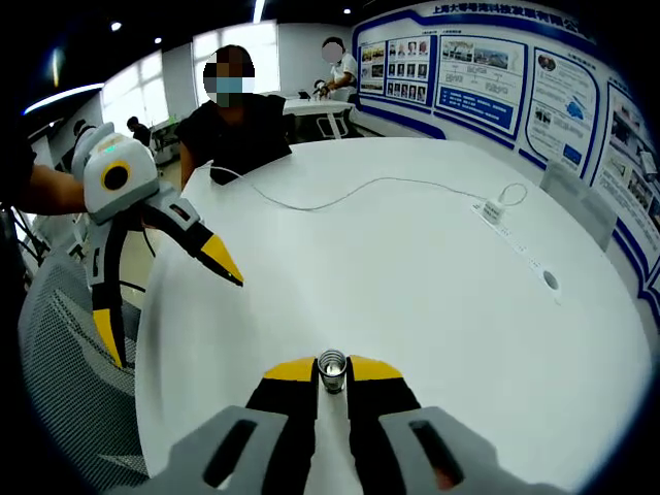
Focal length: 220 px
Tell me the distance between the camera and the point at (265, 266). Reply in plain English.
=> It's roughly 0.256 m from the lens.
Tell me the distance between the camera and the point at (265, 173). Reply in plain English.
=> It's roughly 0.458 m from the lens.
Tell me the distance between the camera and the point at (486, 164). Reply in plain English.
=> It's roughly 0.602 m from the lens.
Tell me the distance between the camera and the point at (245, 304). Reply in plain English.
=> It's roughly 0.216 m from the lens.
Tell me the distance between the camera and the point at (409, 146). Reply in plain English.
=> It's roughly 0.630 m from the lens.
